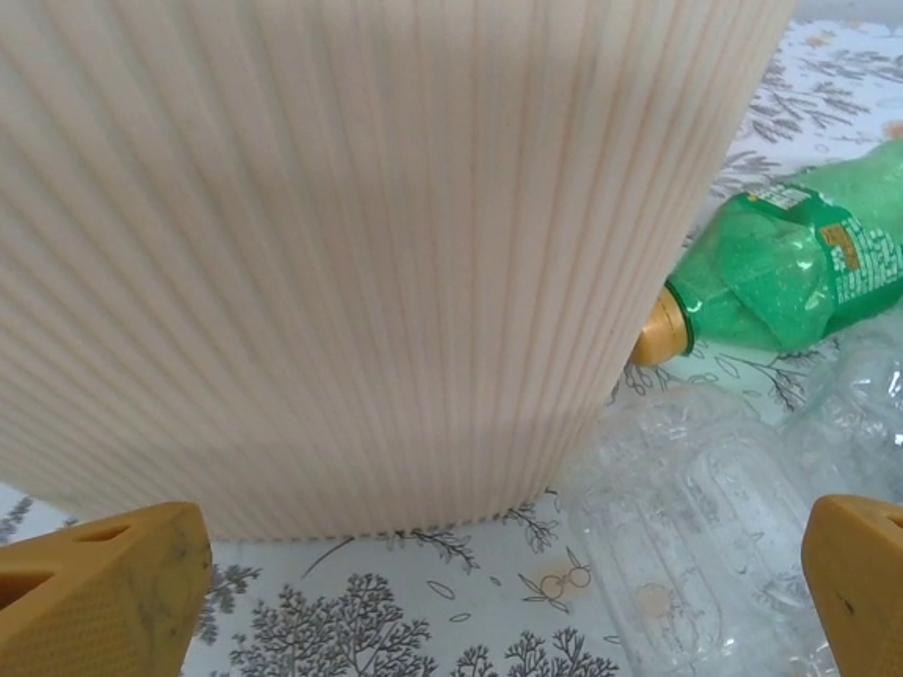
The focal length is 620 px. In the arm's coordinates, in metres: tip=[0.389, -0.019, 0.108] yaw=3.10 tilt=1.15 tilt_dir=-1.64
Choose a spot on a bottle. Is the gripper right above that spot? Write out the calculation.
Bottle: pixel (811, 253)
Spot straight below the gripper: (492, 662)
Offset right in the picture ≈ 0.105 m
Offset up in the picture ≈ 0.110 m
Picture right, in the arm's axes = (cos(yaw), sin(yaw)) = (cos(3.10), sin(3.10)) = (-0.999, 0.042)
Picture up, in the arm's axes = (-sin(yaw), cos(yaw)) = (-0.042, -0.999)
Move = offset right · picture right + offset up · picture up = 0.105 · (-0.999, 0.042) + 0.110 · (-0.042, -0.999) = (-0.110, -0.105) m
New position = tip + move = (0.389, -0.019) + (-0.110, -0.105) = (0.279, -0.124) m
Length of the move = √((-0.110)² + (-0.105)²) = 0.152 m
Lined up (within 0.02 m)? 0.152 ≥ 0.02, so no
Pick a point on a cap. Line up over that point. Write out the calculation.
Cap: pixel (665, 338)
Spot straight below the gripper: (492, 662)
Offset right in the picture ≈ 0.059 m
Offset up in the picture ≈ 0.096 m
Picture right, in the arm's axes = (cos(yaw), sin(yaw)) = (cos(3.10), sin(3.10)) = (-0.999, 0.042)
Picture up, in the arm's axes = (-sin(yaw), cos(yaw)) = (-0.042, -0.999)
Move = offset right · picture right + offset up · picture up = 0.059 · (-0.999, 0.042) + 0.096 · (-0.042, -0.999) = (-0.063, -0.093) m
New position = tip + move = (0.389, -0.019) + (-0.063, -0.093) = (0.326, -0.112) m
Length of the move = √((-0.063)² + (-0.093)²) = 0.112 m
Lined up already (within 0.02 m)? 0.112 ≥ 0.02, so no
